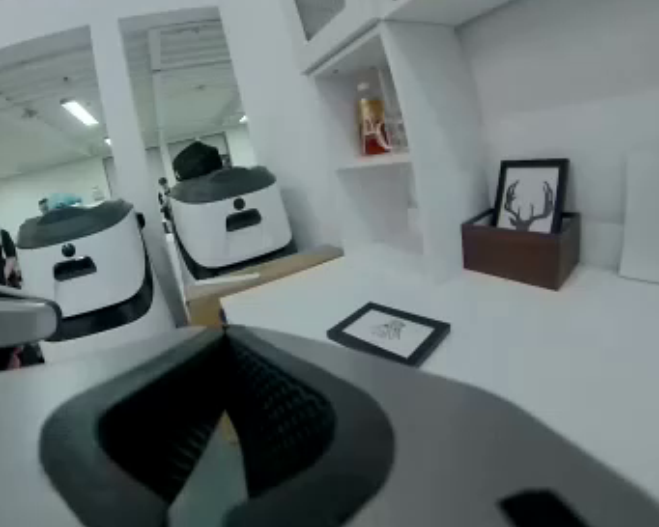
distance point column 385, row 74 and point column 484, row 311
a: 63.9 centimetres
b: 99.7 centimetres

a

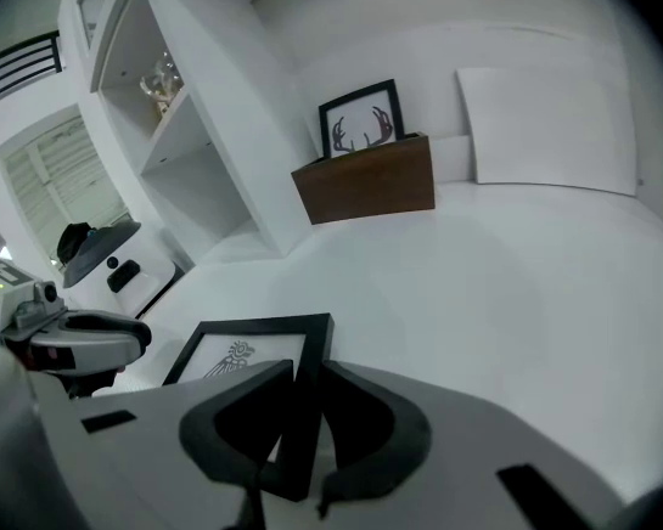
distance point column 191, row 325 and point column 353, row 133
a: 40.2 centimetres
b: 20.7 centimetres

a

